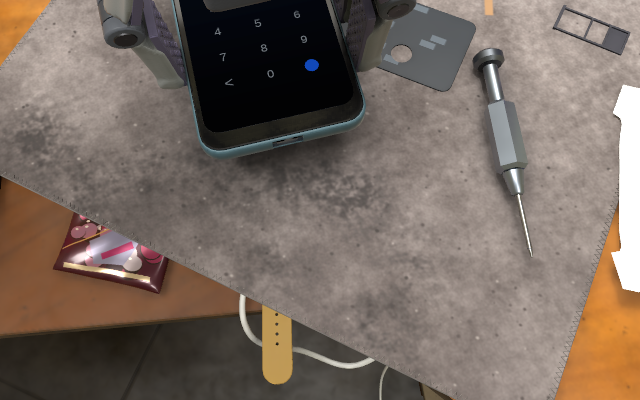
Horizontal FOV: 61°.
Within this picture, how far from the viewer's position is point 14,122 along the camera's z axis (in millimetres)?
281

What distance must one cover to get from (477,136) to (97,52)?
206mm

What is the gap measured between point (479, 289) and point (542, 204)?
0.053m

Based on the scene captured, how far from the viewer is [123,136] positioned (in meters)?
0.277

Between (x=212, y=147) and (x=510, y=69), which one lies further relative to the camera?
(x=510, y=69)

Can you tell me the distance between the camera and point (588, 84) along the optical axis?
0.924ft

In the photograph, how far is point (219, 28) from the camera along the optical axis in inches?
10.13

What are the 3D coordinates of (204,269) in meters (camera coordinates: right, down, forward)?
(-0.054, 0.032, 0.253)

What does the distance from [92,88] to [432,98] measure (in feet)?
0.584

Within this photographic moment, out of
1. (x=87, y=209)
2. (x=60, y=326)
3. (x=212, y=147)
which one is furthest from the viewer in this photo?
(x=60, y=326)

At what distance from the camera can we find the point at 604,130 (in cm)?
27.3

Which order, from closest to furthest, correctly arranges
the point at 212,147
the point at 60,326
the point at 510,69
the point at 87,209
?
the point at 212,147
the point at 87,209
the point at 510,69
the point at 60,326

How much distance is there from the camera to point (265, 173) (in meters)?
0.269

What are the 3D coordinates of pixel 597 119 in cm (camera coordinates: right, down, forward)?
(14.0, -4.1, 27.5)

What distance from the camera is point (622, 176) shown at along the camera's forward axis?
264mm

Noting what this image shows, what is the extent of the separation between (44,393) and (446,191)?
0.954 metres

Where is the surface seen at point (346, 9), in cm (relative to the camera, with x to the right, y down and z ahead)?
(1.2, -8.7, 25.0)

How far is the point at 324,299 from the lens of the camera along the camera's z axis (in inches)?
9.75

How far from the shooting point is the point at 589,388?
23.5 centimetres

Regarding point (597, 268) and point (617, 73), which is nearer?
point (597, 268)

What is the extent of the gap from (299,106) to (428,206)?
7.8 cm

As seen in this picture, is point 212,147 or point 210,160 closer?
point 212,147

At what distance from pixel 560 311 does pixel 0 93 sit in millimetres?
299
